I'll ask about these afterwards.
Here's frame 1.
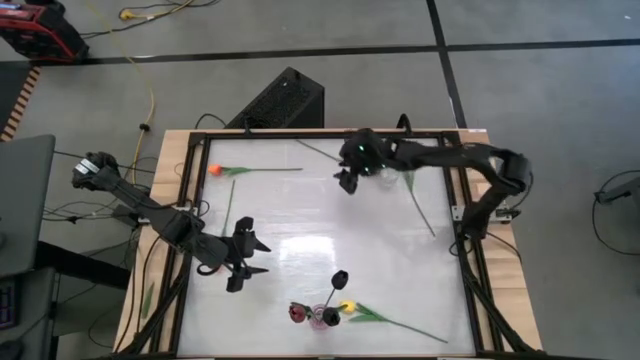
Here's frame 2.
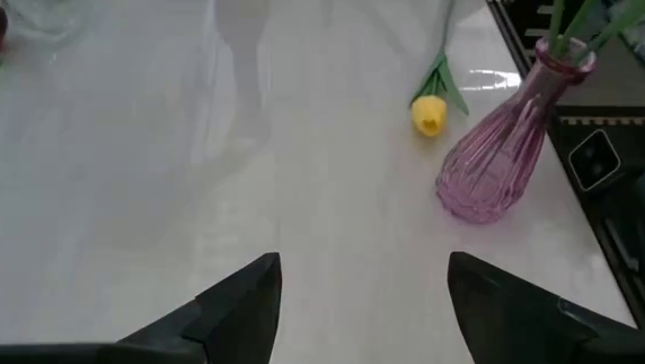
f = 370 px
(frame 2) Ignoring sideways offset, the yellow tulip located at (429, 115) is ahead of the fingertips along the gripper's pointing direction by 25.3cm.
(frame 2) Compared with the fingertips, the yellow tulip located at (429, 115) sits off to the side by 8.0cm to the right.
